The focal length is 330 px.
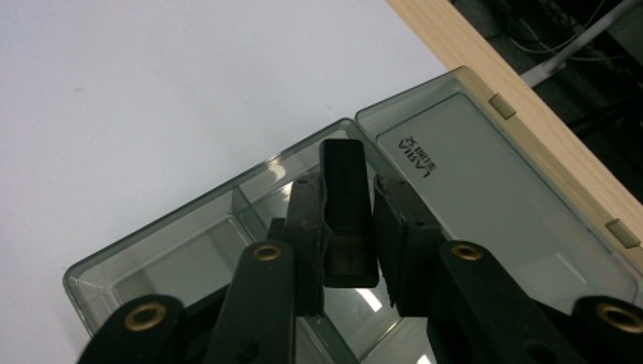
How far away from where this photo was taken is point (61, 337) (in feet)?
0.43

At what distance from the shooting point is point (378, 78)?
0.23 metres

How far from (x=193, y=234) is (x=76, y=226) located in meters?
0.05

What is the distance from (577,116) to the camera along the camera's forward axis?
129.3 cm

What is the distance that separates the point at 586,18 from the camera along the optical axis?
4.317ft

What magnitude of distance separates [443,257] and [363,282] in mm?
27

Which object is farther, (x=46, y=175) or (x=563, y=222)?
(x=563, y=222)

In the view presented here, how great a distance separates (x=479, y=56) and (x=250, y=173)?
0.859 ft

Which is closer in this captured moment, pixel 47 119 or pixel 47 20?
pixel 47 119

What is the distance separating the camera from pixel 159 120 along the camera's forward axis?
18.0cm

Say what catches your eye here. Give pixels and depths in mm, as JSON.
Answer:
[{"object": "narrow black block", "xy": [348, 211], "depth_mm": 95}, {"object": "open lid", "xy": [486, 197], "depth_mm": 204}, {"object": "box", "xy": [188, 251], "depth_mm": 156}]

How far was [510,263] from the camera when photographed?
0.19 meters

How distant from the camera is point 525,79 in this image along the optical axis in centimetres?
129.8

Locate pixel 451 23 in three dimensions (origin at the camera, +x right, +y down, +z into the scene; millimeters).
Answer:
(121, -147, 304)

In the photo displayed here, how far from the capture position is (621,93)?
4.633 ft

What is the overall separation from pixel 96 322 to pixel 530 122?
12.73 inches

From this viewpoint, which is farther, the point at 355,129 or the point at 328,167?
the point at 355,129

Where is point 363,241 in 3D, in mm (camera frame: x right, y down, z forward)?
(12, 17, 91)
